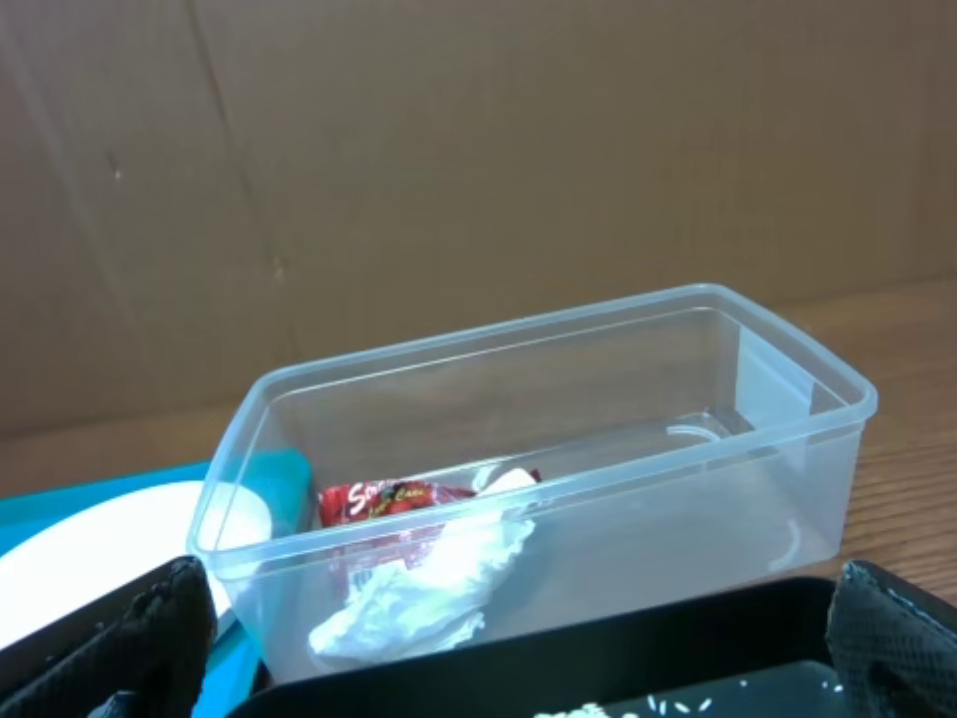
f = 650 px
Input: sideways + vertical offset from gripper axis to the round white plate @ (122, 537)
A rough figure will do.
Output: Left by 262 mm / down by 212 mm
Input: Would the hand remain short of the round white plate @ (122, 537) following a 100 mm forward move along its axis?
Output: Yes
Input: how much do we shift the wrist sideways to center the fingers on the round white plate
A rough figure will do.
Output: Left by 262 mm
